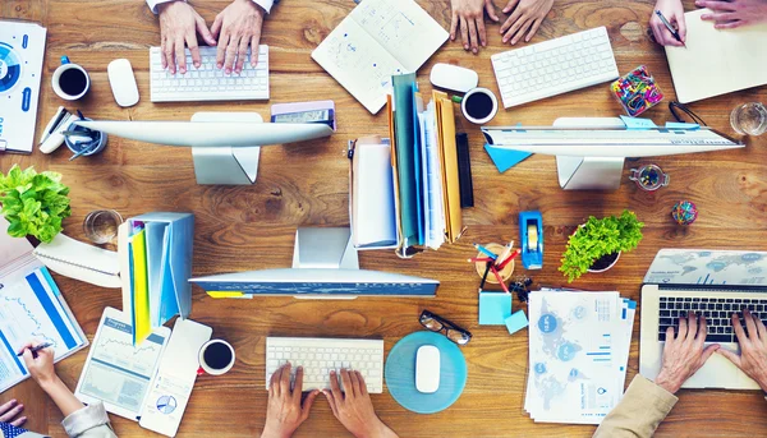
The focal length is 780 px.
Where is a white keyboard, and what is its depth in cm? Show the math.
Position in the image: (555, 67)
Opposite edges: (497, 81), (611, 51)
Apparent size = sqrt((611 - 497)^2 + (81 - 51)^2) = 118 px
Real size ≈ 27.4 cm
Depth = focal length * real size / apparent size = 780 * 27.4 / 118 = 181.1 cm
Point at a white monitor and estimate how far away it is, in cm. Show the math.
Position in the image: (216, 141)
Opposite edges: (76, 123), (329, 135)
Apparent size = sqrt((329 - 76)^2 + (135 - 123)^2) = 253 px
Real size ≈ 52.8 cm
Depth = focal length * real size / apparent size = 780 * 52.8 / 253 = 162.8 cm
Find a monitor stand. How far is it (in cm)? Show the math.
Position in the image: (226, 156)
Opposite edges: (223, 184), (230, 113)
Apparent size = sqrt((230 - 223)^2 + (184 - 113)^2) = 71 px
Real size ≈ 16.4 cm
Depth = focal length * real size / apparent size = 780 * 16.4 / 71 = 180.2 cm
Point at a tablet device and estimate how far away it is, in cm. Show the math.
Position in the image: (120, 365)
Opposite edges: (109, 411), (129, 318)
Apparent size = sqrt((129 - 109)^2 + (411 - 318)^2) = 95 px
Real size ≈ 22.6 cm
Depth = focal length * real size / apparent size = 780 * 22.6 / 95 = 185.6 cm
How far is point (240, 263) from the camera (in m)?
1.849
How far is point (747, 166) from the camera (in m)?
1.841
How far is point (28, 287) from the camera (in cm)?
185.0
